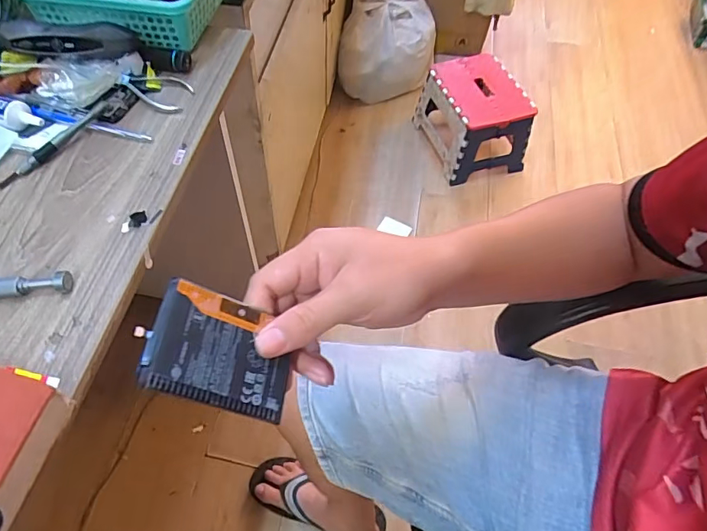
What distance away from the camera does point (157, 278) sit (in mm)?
1112

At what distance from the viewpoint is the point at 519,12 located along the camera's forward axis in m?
1.685

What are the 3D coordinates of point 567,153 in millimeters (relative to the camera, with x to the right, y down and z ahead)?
(664, -353, 1588)

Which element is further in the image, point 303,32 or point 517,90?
point 517,90

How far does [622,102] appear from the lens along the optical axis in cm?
169.0

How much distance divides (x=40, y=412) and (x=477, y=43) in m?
1.715

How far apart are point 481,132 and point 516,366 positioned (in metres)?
0.903

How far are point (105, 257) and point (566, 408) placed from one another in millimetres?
449

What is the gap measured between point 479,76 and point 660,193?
109.5 cm

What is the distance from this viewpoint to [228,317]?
0.937 feet

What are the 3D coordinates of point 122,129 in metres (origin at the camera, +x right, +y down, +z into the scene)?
(-0.238, -0.140, 0.479)

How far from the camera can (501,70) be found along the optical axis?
1.372 m

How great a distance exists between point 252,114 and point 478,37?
3.737 feet

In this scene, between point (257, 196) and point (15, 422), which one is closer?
point (15, 422)

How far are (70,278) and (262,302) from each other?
19.4 centimetres

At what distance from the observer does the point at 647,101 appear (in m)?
1.717

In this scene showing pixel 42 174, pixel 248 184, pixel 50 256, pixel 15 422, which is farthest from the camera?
pixel 248 184

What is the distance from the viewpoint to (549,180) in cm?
157.5

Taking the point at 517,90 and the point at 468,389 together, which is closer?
the point at 468,389

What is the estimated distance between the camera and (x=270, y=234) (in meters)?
1.082

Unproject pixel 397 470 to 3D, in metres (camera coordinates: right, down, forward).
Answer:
(0.043, 0.213, 0.521)

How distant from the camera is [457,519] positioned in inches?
19.39

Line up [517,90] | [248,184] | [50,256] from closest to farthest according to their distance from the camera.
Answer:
1. [50,256]
2. [248,184]
3. [517,90]
